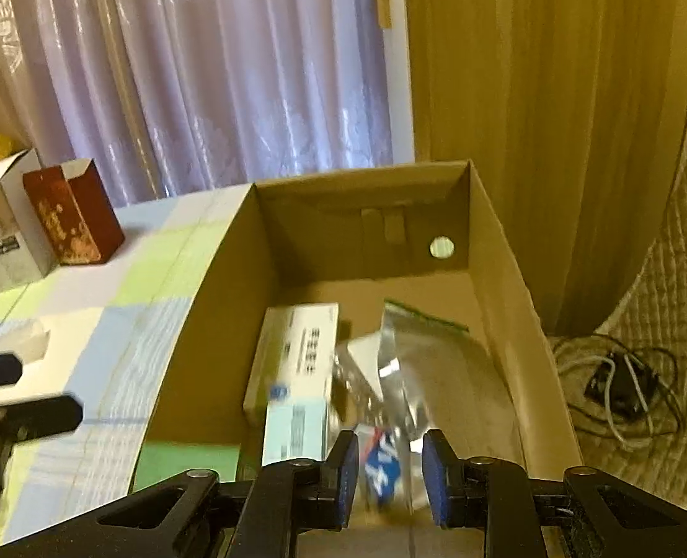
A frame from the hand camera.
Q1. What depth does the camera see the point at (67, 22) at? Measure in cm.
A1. 120.2

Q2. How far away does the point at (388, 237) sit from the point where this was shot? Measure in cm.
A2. 46.2

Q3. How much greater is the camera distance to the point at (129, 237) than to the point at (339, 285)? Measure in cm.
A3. 18.1

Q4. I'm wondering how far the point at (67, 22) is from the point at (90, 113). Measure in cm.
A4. 36.0

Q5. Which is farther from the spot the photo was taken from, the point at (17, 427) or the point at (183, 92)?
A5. point at (183, 92)

